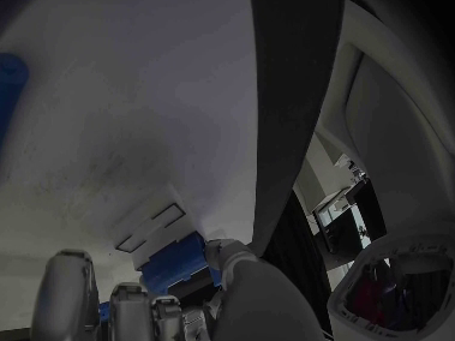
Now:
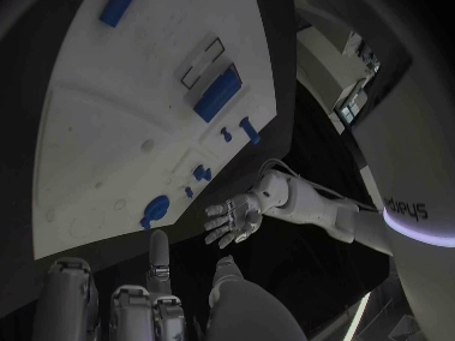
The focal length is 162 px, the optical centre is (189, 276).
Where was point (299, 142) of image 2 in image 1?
[274, 237]
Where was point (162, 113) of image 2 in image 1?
[98, 261]
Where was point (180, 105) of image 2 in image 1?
[123, 254]
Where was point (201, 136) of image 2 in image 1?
hidden
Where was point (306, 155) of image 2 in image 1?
[279, 251]
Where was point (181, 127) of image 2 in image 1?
[127, 268]
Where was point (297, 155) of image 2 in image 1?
[270, 249]
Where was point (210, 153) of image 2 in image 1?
hidden
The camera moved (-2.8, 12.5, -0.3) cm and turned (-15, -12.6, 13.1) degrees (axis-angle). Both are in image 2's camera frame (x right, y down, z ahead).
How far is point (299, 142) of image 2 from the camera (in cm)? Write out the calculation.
Match in image 1: (274, 237)
Lens distortion: too large to triangulate
Depth ~ 95.8 cm
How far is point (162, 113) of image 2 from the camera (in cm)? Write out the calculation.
Match in image 1: (98, 261)
Lens distortion: too large to triangulate
Depth ~ 15.7 cm
